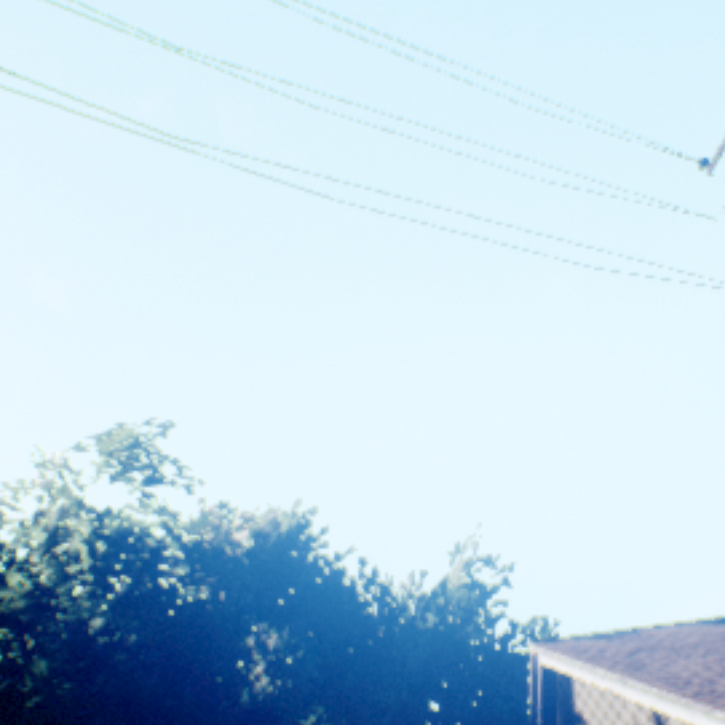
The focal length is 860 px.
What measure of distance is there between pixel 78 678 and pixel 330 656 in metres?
8.54

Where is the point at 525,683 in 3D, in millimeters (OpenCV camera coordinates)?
(6386, 12480, 31627)

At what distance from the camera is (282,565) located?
33952mm

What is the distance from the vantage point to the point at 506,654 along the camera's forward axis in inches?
1207

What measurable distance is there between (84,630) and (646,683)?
25884 millimetres

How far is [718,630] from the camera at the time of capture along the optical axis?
50.1 feet

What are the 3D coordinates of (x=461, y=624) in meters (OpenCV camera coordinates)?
(4.47, 11.52, 36.14)

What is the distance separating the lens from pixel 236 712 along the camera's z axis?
29.6m

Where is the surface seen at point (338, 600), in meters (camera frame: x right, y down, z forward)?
(-0.66, 9.41, 33.19)

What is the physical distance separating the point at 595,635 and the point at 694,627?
1978 mm

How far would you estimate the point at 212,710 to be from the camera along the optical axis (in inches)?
1169

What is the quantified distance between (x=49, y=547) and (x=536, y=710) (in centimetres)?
1962

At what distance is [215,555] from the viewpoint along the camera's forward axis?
33175 mm

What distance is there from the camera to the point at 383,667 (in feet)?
106

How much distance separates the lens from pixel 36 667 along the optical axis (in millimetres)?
29871

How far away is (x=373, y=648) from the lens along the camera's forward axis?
3337 cm
